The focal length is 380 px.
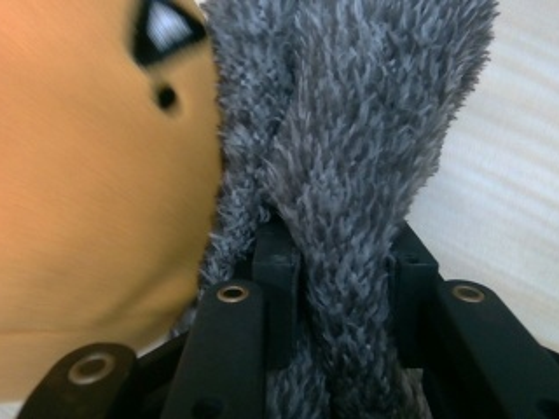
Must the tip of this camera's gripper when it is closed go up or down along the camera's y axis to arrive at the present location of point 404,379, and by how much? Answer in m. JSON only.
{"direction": "down", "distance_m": 0.029}

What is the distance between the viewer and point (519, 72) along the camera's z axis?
0.158 metres

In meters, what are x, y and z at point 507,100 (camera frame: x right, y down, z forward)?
(0.096, -0.046, 0.155)

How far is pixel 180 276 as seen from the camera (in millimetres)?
115

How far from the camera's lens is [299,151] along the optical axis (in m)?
0.078

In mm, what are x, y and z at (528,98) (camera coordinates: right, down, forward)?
(105, -47, 155)

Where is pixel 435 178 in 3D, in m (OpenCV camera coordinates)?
(0.061, -0.012, 0.146)

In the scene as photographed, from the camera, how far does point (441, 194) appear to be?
5.67 inches

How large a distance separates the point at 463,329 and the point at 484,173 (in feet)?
0.350

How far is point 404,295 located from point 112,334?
0.084 meters

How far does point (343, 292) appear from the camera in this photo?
7.5cm

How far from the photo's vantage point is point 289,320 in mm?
75

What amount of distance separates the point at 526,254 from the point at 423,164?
8.8 cm

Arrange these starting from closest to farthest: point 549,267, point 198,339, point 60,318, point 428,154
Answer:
point 198,339 < point 428,154 < point 60,318 < point 549,267

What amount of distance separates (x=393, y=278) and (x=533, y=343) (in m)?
0.026

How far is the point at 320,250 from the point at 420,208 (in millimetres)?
81

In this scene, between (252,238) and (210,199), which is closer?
(252,238)

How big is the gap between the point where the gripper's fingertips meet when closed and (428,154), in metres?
0.041

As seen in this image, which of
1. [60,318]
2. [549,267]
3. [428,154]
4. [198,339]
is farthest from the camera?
[549,267]

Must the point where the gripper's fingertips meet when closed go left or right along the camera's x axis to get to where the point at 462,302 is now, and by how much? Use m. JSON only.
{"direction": "right", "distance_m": 0.019}

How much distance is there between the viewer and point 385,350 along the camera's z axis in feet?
0.248

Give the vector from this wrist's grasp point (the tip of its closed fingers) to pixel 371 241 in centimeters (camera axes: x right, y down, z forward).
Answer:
(0.5, 0.0, -3.6)

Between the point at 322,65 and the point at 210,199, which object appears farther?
the point at 210,199

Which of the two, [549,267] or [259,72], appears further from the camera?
[549,267]

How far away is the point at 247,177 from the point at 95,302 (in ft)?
0.188

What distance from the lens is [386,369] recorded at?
76 mm

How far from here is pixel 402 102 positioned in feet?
0.248
